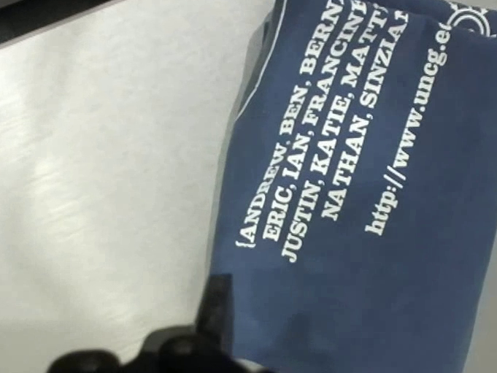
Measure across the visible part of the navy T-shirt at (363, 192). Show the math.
Actual size: about 17.0 cm
Edges: (226, 160), (496, 223)
Apparent size = sqrt((496 - 226)^2 + (223 - 160)^2) = 277 px
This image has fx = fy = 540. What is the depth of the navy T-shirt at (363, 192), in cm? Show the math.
Depth = focal length * actual size / apparent size = 540 * 17.0 / 277 = 33.1 cm
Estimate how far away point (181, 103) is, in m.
0.329
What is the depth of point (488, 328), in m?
0.406
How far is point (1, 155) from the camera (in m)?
0.321
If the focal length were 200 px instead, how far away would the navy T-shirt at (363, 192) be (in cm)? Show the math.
Depth = focal length * actual size / apparent size = 200 * 17.0 / 277 = 12.3 cm
